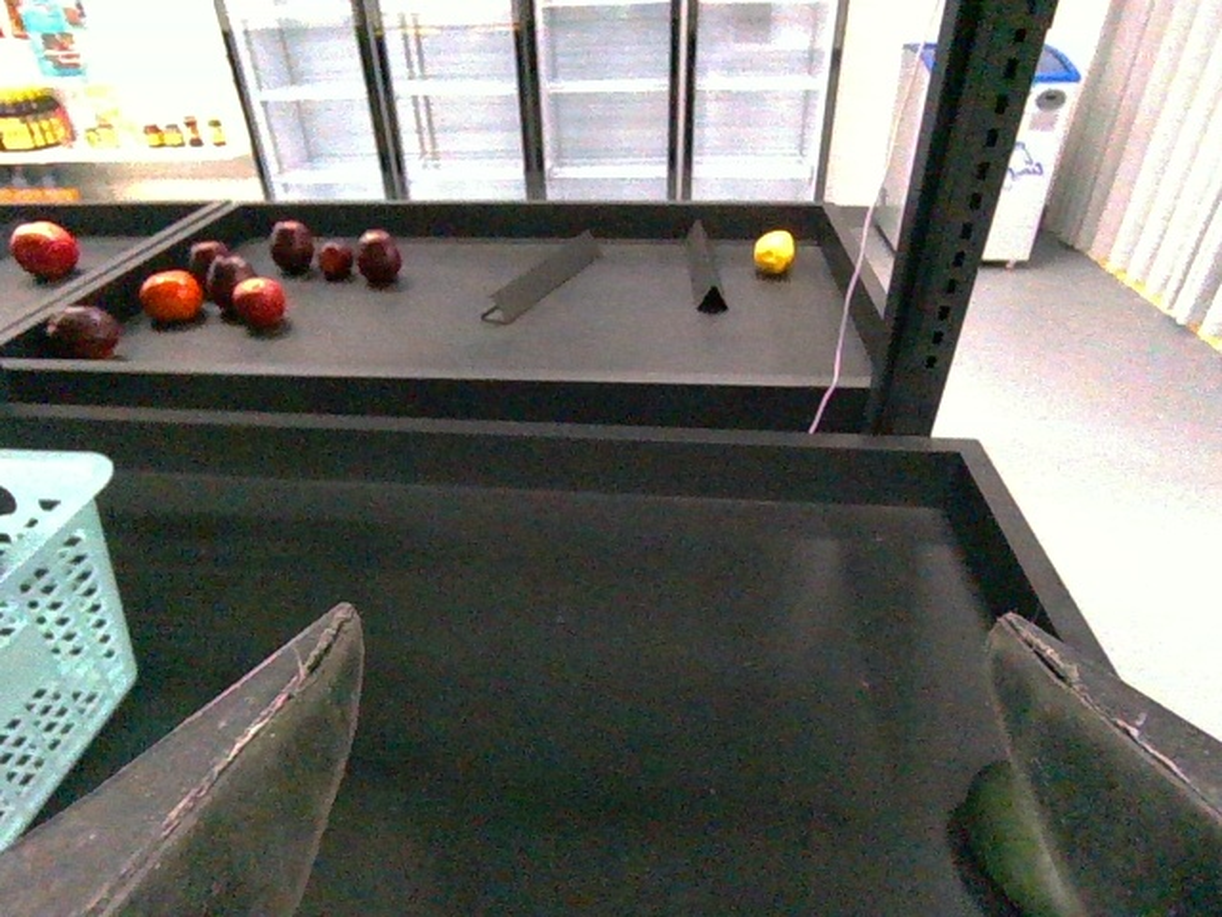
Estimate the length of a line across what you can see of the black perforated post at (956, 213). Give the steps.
Physical span ≈ 7.4 cm
Opposite edges: (907, 199), (990, 224)
Apparent span = √((990 − 907)² + (224 − 199)²) = 87 px
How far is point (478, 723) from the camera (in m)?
0.561
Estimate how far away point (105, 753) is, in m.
0.521
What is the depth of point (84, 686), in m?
0.518
